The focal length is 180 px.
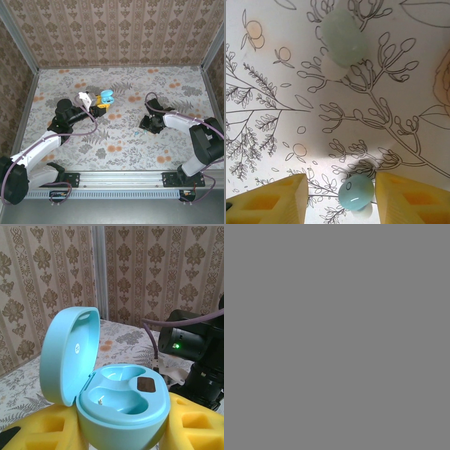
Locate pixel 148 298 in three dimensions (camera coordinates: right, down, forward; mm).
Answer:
(158, -172, 778)

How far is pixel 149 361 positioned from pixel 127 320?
1.165ft

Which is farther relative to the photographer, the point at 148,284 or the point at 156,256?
the point at 148,284

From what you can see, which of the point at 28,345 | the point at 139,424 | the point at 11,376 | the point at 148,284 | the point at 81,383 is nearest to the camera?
the point at 139,424

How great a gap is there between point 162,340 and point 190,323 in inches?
2.25

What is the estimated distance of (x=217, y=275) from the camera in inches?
23.78

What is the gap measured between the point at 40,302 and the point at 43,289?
0.151 ft

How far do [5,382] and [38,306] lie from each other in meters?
0.262

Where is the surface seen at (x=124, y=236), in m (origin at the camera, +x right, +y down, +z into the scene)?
(0.052, -0.407, 0.723)

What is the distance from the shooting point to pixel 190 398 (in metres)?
0.291

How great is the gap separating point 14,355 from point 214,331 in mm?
573

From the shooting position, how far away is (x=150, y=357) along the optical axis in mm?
591

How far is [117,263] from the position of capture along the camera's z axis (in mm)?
790

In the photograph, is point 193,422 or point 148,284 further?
point 148,284

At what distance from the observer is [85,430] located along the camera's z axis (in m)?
0.071

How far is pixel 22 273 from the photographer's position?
55.4 centimetres

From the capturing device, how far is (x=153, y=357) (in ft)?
1.939

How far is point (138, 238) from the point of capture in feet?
2.285

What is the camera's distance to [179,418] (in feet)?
0.222

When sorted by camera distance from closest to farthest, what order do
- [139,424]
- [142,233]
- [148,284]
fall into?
1. [139,424]
2. [142,233]
3. [148,284]

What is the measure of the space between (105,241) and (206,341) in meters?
0.685

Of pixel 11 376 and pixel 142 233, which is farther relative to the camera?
pixel 142 233

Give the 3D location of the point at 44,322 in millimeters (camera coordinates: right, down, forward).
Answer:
(-243, -54, 661)
